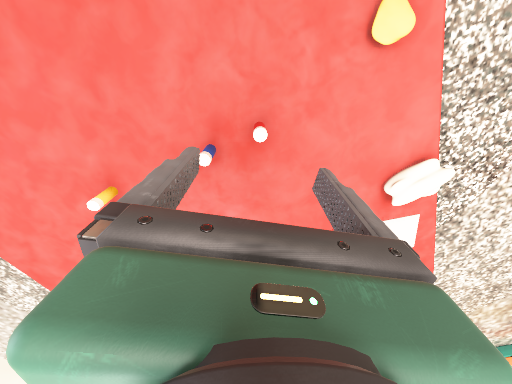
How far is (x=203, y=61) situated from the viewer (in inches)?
10.32

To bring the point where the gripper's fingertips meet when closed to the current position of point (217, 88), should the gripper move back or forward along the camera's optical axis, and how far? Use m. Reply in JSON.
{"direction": "forward", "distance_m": 0.093}

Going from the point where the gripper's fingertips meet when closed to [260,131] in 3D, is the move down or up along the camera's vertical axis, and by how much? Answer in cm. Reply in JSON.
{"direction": "up", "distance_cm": 5.7}

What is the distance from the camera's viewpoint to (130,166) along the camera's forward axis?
1.094 feet

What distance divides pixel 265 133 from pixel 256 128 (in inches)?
0.55

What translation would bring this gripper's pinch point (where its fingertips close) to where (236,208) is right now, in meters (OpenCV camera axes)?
(-0.040, 0.052, 0.192)

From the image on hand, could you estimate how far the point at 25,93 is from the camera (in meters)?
0.279

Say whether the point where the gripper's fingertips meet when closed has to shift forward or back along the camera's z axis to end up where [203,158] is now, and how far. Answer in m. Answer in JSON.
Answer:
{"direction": "forward", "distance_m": 0.086}

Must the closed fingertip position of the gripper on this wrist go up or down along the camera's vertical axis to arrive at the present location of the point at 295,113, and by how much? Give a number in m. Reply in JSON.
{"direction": "up", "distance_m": 0.097}

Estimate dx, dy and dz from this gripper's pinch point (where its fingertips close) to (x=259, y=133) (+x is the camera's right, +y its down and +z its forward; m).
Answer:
(0.002, -0.055, 0.070)

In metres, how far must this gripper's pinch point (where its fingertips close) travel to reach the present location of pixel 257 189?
0.173

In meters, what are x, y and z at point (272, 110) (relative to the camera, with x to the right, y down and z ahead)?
(0.025, -0.121, 0.292)

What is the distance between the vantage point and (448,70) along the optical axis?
11.08 inches

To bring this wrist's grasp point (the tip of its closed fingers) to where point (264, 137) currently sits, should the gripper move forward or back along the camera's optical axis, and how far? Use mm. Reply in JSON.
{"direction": "forward", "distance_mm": 73}

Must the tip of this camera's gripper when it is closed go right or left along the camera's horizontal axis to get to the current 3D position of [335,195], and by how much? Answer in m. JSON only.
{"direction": "right", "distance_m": 0.056}

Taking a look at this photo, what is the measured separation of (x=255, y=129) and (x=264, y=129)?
0.012m

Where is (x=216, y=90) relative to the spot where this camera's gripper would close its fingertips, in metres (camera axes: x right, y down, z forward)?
(-0.059, -0.123, 0.094)

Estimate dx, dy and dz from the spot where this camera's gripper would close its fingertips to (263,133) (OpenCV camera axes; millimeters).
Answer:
(7, -55, 70)

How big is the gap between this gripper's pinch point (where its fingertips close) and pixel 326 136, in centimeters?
18.0

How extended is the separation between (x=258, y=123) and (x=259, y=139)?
1.66 inches
